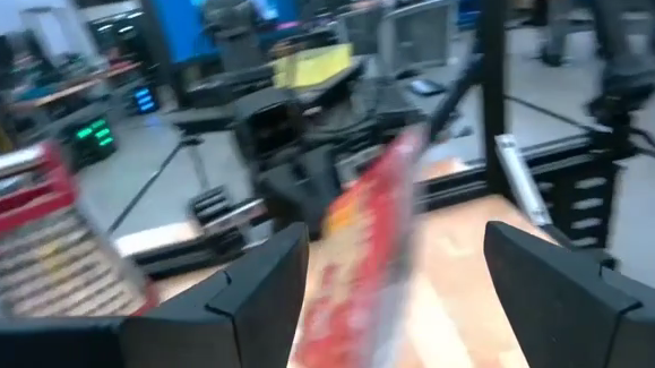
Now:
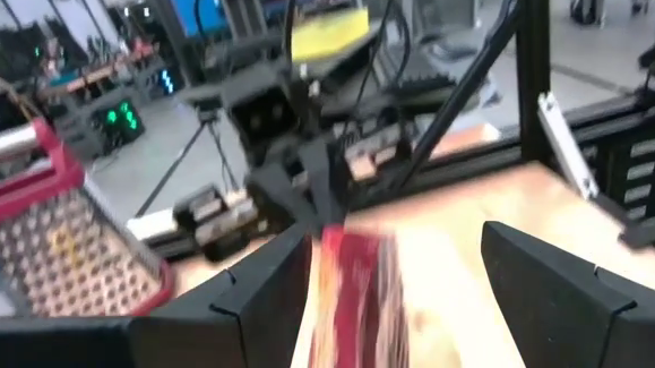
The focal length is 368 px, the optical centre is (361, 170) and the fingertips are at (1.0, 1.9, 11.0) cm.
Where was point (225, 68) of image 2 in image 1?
[228, 92]
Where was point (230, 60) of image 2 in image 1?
[233, 85]
